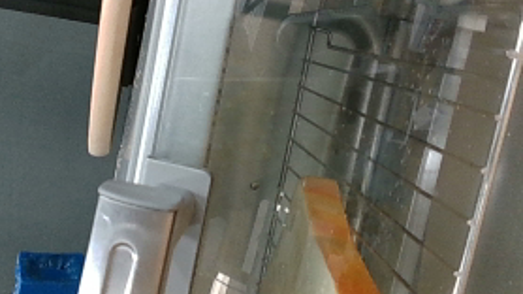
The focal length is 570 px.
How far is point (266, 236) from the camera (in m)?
0.202
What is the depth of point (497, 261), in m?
0.200
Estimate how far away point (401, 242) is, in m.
0.207
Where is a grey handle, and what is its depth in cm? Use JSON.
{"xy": [138, 259], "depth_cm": 14.6}
